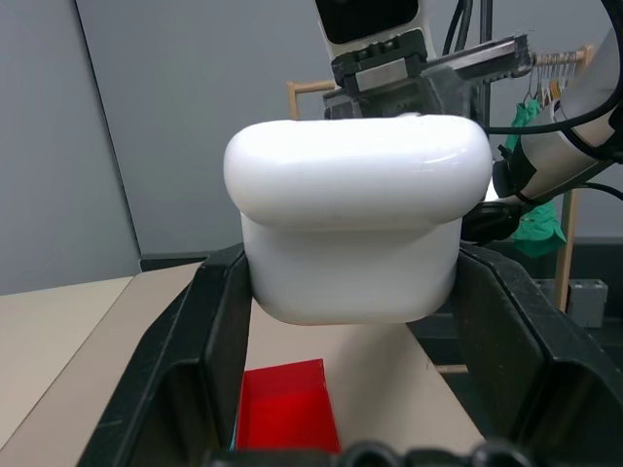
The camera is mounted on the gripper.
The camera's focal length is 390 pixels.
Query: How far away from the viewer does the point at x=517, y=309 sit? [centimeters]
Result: 6.6 cm.
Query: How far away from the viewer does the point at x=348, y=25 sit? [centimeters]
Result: 15.0 cm.
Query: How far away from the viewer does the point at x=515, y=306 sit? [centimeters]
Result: 6.7 cm.
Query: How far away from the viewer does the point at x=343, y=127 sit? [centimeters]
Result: 7.3 cm.
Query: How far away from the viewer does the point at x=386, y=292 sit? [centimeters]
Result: 8.9 cm.
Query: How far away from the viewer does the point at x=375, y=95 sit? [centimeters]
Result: 14.5 cm.
